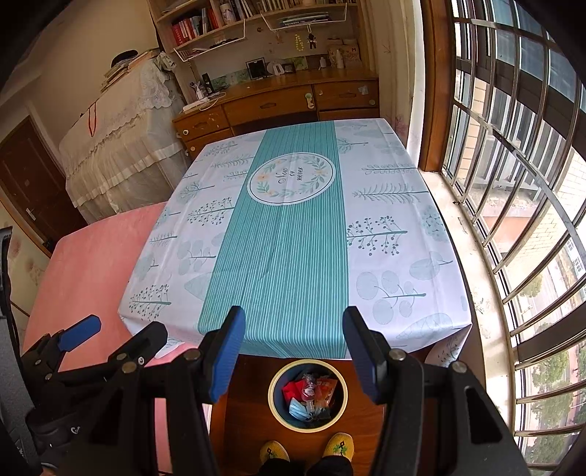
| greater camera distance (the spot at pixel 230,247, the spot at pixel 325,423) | the spot at pixel 325,423 |
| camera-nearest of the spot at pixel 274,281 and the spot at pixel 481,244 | the spot at pixel 274,281 |
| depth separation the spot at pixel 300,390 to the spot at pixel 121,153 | 395mm |
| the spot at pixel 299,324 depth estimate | 293mm |
